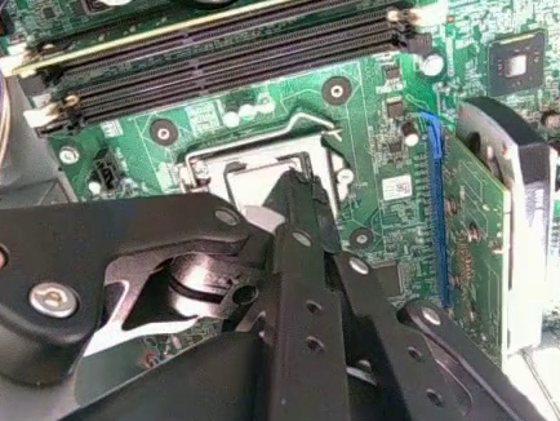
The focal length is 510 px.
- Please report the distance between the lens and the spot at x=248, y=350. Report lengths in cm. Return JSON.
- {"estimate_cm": 8.4}
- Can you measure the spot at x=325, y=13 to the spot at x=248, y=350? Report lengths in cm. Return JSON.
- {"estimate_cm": 15.3}
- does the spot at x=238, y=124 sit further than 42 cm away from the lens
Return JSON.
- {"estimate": false}
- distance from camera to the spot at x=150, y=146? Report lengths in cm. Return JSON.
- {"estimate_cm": 22.4}
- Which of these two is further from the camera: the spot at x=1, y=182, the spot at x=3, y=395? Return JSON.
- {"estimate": "spot at x=1, y=182"}
